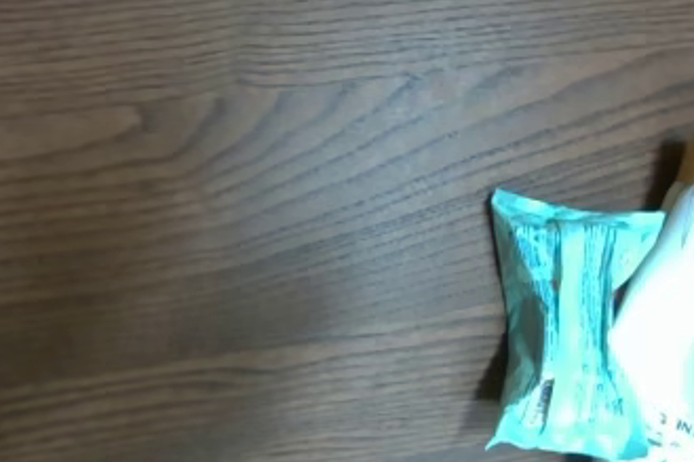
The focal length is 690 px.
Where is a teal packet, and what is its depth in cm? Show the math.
Position in the image: (570, 252)
Edge pixels: (560, 453), (577, 211)
Apparent size = sqrt((577 - 560)^2 + (453 - 211)^2) = 243 px
Physical size ≈ 12.0 cm
Distance = focal length * physical size / apparent size = 690 * 12.0 / 243 = 34.1 cm
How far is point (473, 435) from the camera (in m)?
0.368
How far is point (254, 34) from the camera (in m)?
0.323
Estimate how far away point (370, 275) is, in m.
0.347
